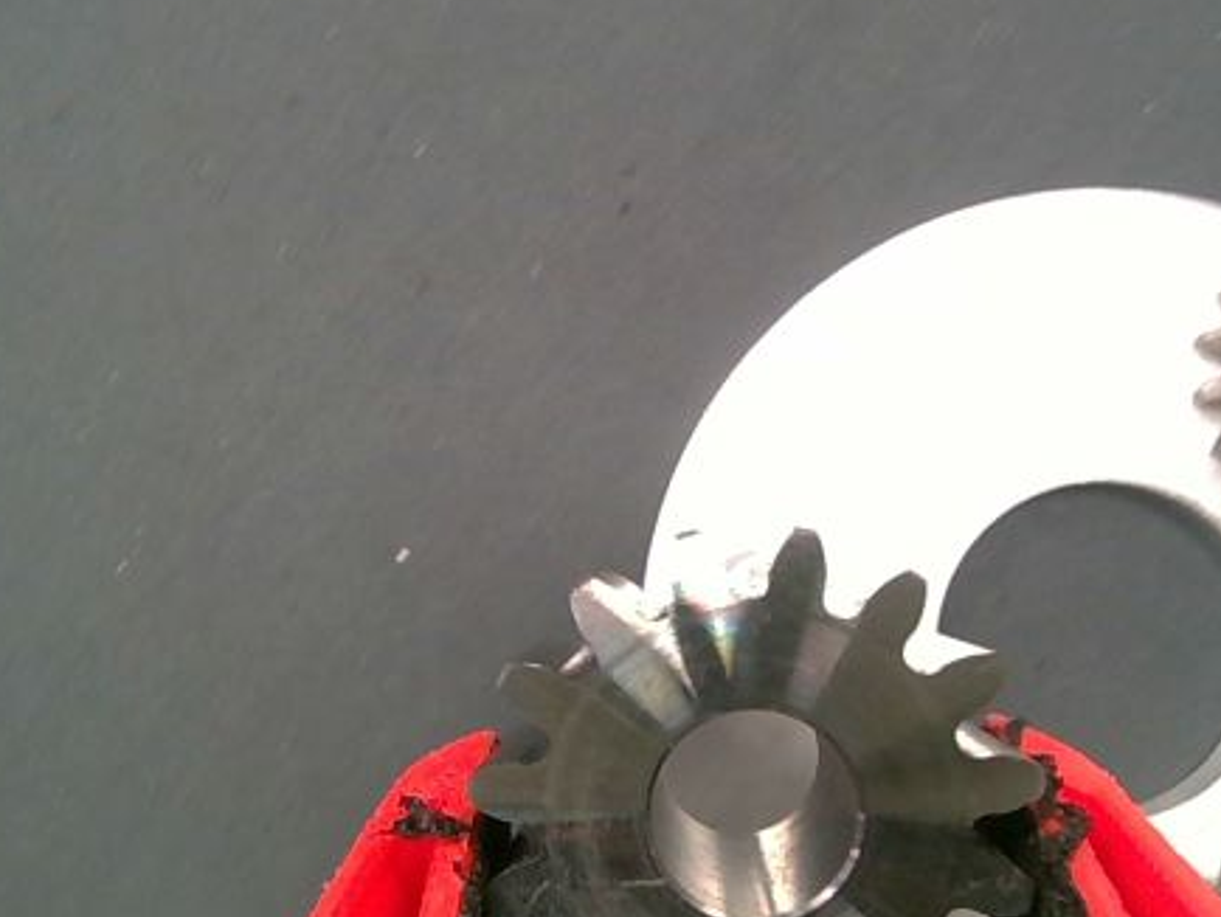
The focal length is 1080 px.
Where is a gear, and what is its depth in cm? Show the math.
Pixel: (825, 853)
Opposite edges: (495, 884), (1030, 762)
Span in pixels = √((1030 − 495)² + (884 − 762)²) = 549 px
Actual span ≈ 3.9 cm
Depth = focal length × actual span ÷ span in pixels = 1080 × 3.9 ÷ 549 = 7.7 cm
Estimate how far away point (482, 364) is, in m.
0.165
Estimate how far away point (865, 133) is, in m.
0.166
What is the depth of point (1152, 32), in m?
0.167
